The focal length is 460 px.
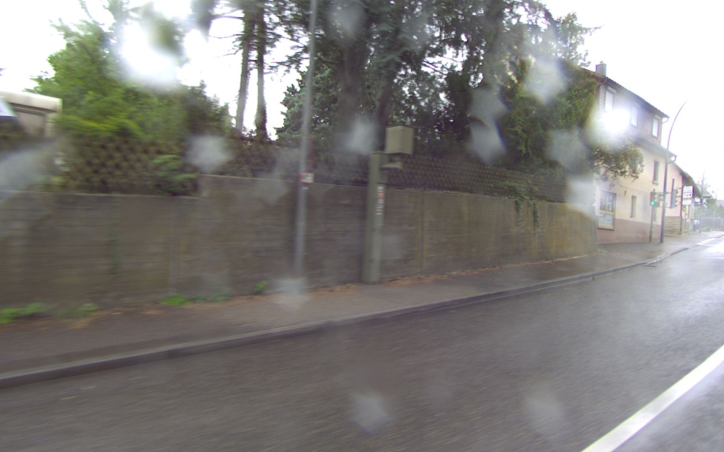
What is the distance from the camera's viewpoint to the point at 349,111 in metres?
12.1

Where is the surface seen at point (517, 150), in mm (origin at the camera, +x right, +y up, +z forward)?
(5698, 2648, 17068)

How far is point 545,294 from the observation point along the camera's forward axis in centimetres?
934

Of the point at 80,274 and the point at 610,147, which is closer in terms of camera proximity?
the point at 80,274

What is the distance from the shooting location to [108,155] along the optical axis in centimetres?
640

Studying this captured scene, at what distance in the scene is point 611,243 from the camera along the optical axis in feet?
74.8

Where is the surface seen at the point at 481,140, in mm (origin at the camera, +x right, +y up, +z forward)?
(3840, 2653, 14971)

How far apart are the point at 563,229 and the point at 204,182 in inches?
569

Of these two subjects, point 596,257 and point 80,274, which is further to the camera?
point 596,257

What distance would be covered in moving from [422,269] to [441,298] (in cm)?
289

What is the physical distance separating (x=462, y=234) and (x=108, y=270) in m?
8.74

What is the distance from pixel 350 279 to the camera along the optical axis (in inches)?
365

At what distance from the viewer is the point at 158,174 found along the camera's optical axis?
6.89 metres

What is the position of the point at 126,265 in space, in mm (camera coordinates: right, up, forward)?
(-3384, -543, 6507)

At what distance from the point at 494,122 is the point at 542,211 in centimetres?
403

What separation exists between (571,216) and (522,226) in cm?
450

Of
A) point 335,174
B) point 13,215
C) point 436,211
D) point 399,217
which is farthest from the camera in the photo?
point 436,211

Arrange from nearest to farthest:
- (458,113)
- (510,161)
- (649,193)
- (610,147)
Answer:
(458,113), (510,161), (610,147), (649,193)

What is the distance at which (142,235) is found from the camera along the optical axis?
6683 millimetres

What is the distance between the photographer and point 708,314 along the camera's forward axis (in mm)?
7587

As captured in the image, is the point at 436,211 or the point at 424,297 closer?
the point at 424,297

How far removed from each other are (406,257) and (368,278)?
66.4 inches

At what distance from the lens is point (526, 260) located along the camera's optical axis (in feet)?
46.7
